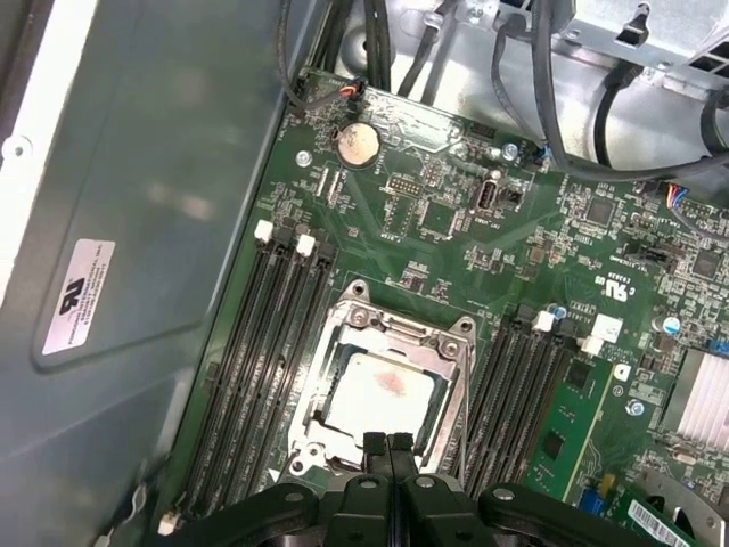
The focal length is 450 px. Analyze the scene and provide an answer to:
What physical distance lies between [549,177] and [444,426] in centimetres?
13.3

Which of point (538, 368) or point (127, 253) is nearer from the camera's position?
point (127, 253)

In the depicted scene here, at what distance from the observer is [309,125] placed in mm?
222

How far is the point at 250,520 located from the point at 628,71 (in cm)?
25.4

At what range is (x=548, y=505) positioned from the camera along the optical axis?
0.340 feet

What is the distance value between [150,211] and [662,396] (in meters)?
0.24

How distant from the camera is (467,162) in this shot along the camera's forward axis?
0.725ft

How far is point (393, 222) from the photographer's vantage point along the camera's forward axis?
22.2cm

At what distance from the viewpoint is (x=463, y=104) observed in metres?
0.23

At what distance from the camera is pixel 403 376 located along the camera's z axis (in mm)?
216

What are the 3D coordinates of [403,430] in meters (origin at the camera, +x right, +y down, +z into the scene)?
(0.020, 0.072, 0.216)

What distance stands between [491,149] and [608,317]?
101 mm

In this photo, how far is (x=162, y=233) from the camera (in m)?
0.15

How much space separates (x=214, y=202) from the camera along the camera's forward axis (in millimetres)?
182

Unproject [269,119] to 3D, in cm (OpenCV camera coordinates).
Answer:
(-4.4, -7.5, 21.3)

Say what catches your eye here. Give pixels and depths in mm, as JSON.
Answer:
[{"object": "silver cpu cover", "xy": [399, 333], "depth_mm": 217}]

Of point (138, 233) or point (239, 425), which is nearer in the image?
point (138, 233)
